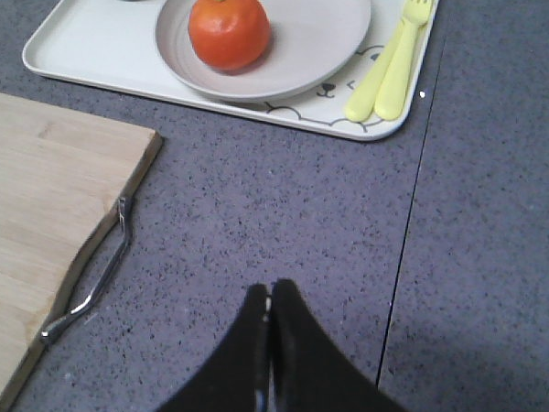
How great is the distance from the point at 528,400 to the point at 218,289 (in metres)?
0.20

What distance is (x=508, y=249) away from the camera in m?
0.31

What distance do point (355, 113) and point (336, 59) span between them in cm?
7.3

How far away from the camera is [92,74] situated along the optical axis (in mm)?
434

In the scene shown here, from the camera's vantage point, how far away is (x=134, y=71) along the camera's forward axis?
430 millimetres

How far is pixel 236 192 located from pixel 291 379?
28.6cm

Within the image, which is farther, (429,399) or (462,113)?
(462,113)

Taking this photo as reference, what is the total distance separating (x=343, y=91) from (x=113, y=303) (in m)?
0.25

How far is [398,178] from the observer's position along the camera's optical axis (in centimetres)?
34.6

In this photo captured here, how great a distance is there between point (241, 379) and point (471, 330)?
0.845 ft

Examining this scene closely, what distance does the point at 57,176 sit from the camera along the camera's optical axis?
1.200 feet

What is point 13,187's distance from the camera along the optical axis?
1.200 ft

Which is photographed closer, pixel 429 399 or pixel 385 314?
pixel 429 399

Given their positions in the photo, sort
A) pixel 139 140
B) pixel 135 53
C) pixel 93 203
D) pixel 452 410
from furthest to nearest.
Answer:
pixel 135 53, pixel 139 140, pixel 93 203, pixel 452 410

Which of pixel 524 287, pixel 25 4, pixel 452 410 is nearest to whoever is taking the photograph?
pixel 452 410

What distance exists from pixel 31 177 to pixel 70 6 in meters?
0.23

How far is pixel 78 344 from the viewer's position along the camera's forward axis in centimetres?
31.4

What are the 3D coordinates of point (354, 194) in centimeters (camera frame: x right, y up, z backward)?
(6.1, 0.9, -34.4)

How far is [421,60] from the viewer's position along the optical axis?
38.2 cm

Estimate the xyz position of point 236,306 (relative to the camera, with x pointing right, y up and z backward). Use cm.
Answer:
(-2.6, -6.9, -31.4)

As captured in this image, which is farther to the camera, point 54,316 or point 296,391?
point 54,316

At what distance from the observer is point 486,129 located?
358 millimetres

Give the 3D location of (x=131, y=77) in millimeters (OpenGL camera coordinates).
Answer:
(-137, 123, -427)
